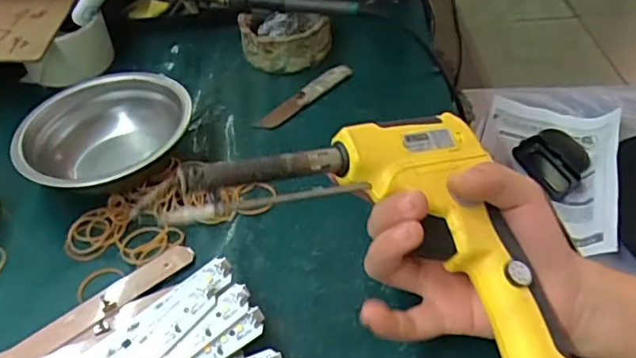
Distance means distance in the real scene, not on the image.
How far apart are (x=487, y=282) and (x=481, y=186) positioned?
4.8cm

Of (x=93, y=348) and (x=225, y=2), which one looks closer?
(x=93, y=348)

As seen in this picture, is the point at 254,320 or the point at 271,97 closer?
the point at 254,320

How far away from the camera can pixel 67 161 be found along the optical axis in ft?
1.426

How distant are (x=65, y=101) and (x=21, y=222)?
4.06 inches

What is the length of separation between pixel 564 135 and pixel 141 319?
84.7 cm

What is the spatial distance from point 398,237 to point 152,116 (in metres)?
0.265

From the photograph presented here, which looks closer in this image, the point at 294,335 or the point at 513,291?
the point at 513,291

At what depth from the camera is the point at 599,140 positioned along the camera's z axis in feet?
3.162

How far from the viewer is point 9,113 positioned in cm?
53.5

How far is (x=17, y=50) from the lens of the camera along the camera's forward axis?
481 mm

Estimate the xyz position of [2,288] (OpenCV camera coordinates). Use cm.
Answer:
(-20.7, 7.2, 37.2)

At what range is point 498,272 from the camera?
0.289 metres

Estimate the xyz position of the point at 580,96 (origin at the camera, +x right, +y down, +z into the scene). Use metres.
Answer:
(0.478, -0.150, 1.057)

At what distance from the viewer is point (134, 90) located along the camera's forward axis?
46.5cm

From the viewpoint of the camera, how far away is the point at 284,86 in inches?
20.43

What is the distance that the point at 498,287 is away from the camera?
0.286m

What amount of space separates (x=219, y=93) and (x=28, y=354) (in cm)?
27.2

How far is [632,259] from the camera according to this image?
2.522 ft

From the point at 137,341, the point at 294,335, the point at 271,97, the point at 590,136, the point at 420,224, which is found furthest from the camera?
the point at 590,136

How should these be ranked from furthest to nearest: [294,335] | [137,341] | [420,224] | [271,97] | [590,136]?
[590,136], [271,97], [294,335], [137,341], [420,224]

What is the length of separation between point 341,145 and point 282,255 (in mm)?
109

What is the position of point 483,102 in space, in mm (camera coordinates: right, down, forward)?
(292, -135, 1024)
